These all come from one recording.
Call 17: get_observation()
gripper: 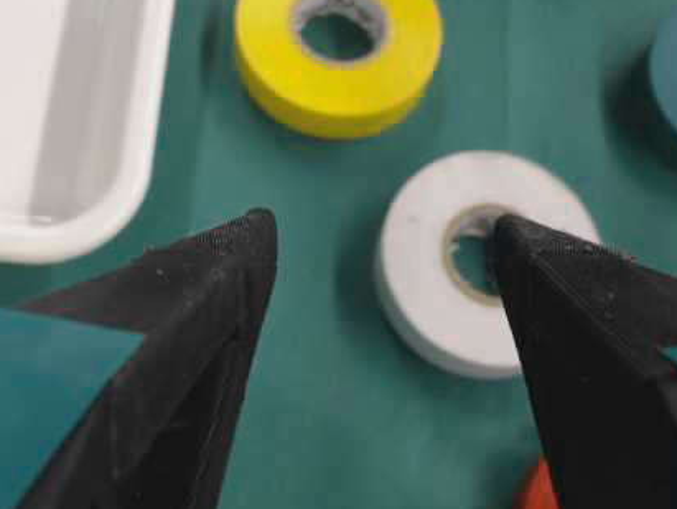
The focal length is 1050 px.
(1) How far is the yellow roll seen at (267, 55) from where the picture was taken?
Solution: 332 mm
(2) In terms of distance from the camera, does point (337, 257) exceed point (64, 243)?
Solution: yes
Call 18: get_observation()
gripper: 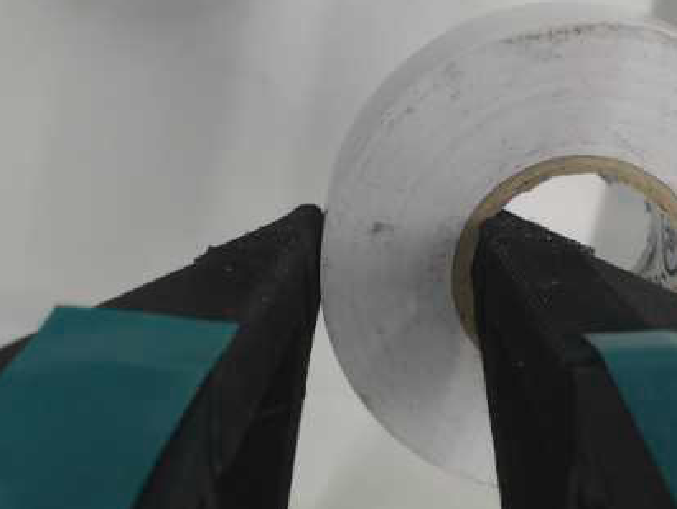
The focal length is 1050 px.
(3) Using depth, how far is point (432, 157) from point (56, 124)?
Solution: 103 mm
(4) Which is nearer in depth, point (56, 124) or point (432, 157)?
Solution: point (432, 157)
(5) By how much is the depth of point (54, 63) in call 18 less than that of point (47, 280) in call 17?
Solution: 99 mm
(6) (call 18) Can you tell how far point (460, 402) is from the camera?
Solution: 160 mm
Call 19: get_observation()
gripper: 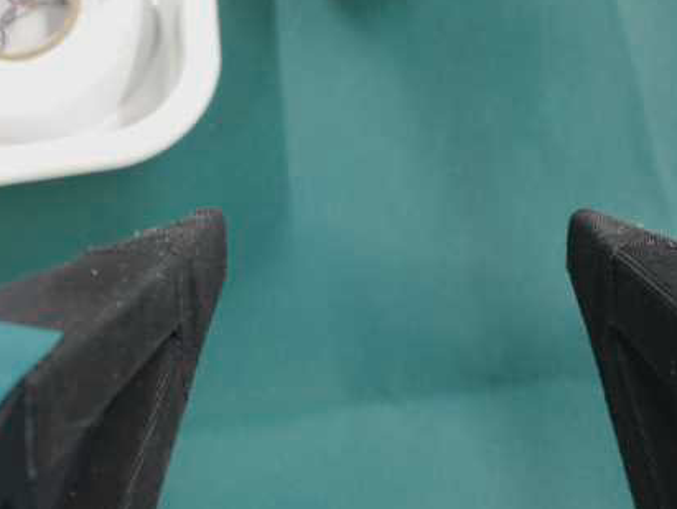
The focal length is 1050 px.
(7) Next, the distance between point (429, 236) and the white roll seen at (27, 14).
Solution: 147 mm
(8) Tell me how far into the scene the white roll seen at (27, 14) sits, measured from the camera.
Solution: 330 mm
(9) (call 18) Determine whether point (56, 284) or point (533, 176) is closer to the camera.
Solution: point (533, 176)
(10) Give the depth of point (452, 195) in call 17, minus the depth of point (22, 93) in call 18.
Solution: 106 mm
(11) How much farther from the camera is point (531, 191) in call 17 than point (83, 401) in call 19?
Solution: 235 mm
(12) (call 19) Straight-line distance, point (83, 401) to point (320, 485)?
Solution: 183 mm
